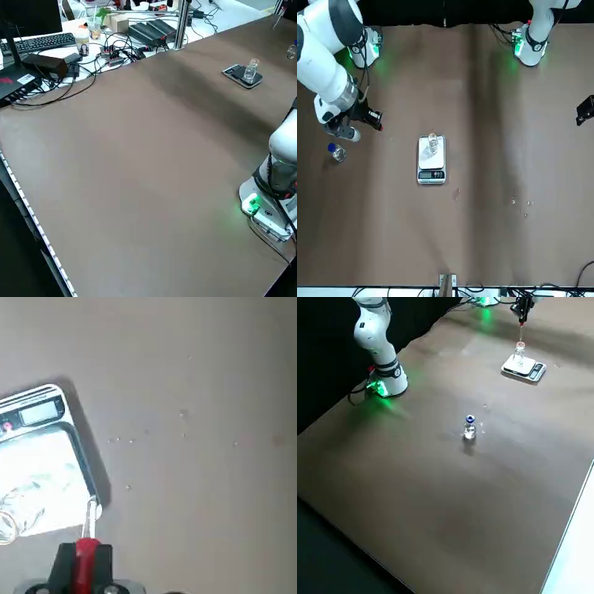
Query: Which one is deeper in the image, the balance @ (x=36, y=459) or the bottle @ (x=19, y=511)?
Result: balance
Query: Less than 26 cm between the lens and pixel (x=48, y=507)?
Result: No
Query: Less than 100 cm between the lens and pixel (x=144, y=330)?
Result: Yes
